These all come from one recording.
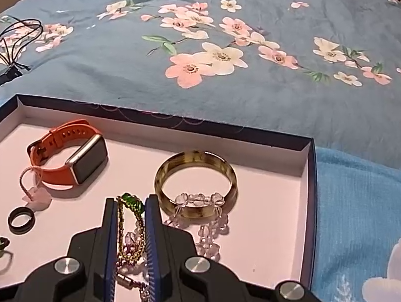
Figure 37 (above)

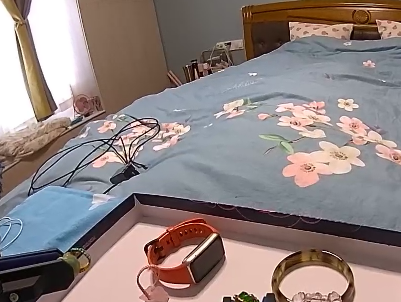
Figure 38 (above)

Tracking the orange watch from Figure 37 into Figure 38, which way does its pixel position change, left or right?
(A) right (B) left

(A) right

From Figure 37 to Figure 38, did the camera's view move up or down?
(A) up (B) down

(A) up

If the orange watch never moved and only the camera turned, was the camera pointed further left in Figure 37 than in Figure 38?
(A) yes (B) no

(B) no

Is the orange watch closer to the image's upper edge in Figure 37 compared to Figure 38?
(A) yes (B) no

(A) yes

